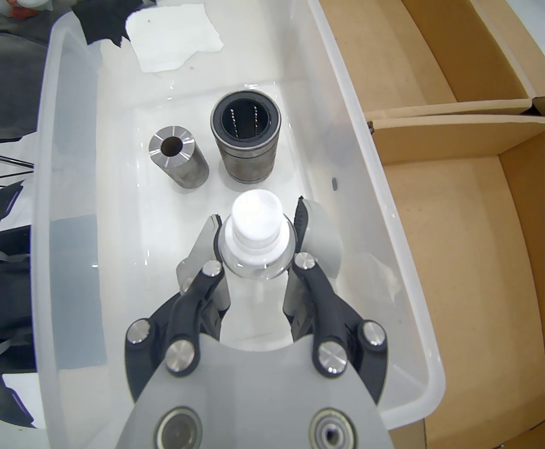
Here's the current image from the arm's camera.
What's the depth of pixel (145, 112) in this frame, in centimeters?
22.3 centimeters
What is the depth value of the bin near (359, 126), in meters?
0.116 meters
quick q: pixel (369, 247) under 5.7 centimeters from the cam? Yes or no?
No
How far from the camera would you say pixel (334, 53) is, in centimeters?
12.7 centimeters
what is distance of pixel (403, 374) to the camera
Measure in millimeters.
105 millimeters
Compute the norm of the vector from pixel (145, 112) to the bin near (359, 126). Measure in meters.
0.228 meters
